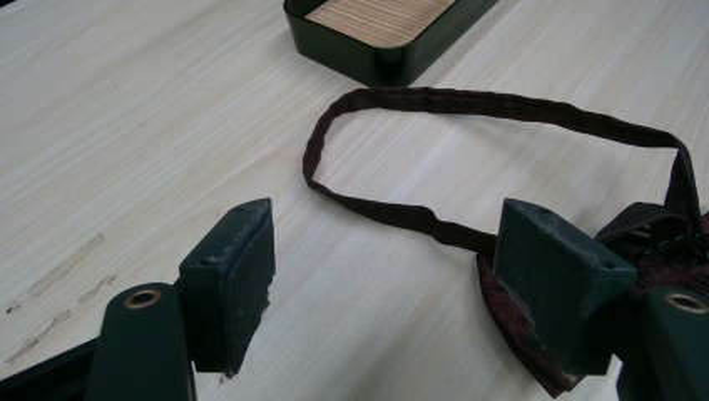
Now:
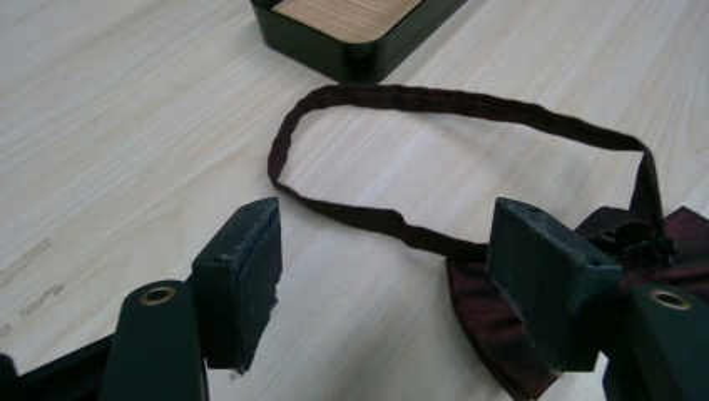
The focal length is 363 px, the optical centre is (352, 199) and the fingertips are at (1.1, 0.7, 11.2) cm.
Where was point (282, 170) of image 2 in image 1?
[316, 170]
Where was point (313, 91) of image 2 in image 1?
[345, 94]
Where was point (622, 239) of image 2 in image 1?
[657, 234]
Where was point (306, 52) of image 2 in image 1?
[337, 58]
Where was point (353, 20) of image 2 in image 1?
[382, 27]
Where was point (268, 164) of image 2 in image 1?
[303, 164]
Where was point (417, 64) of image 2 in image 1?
[445, 67]
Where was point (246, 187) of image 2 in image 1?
[282, 186]
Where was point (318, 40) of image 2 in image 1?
[349, 46]
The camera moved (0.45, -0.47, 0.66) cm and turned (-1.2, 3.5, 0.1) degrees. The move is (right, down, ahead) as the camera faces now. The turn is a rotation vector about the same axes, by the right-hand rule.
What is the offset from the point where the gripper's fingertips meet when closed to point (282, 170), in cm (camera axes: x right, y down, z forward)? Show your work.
Same point in image 1: (316, 170)
Lens distortion: small
Corrected for the turn = (316, 170) rotated by (1.2, -3.5, -0.1) degrees = (293, 162)
Parallax in x = 293 - 282 = 11 px
Pixels from centre = 293 - 352 = -59 px
Depth = (focal length * move right - pixels from centre * move ahead) / parallax = (363 * 0.45 - (-59) * 0.66) / 11 = (163.35 - (-38.94)) / 11 = 202.29 / 11 = 18.4 cm
Right of the camera = (x - centre x) * depth / focal length = (282 - 352) * 18.4 / 363 = -3.5 cm
Down from the camera = (y - centre y) * depth / focal length = (170 - 199) * 18.4 / 363 = -1.5 cm
From the fingertips = (right, down, depth) - fingertips = (-3.5, -1.5, 18.4) - (1.1, 0.7, 11.2) = (-4.6, -2.2, 7.2) cm
If I closed now, would that point be between the fingertips? no
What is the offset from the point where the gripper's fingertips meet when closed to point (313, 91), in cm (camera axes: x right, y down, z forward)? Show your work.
Same point in image 1: (345, 94)
Lens distortion: small
Corrected for the turn = (345, 94) rotated by (1.2, -3.5, -0.1) degrees = (322, 85)
Parallax in x = 322 - 313 = 9 px, too small to triangulate
Depth ~ 20.3 cm
Right of the camera = (x - centre x) * depth / focal length = (313 - 352) * 20.3 / 363 = -2.2 cm
Down from the camera = (y - centre y) * depth / focal length = (91 - 199) * 20.3 / 363 = -6.0 cm
From the fingertips = (right, down, depth) - fingertips = (-2.2, -6.0, 20.3) - (1.1, 0.7, 11.2) = (-3.3, -6.7, 9.1) cm
If I closed now, would that point be between the fingertips? no
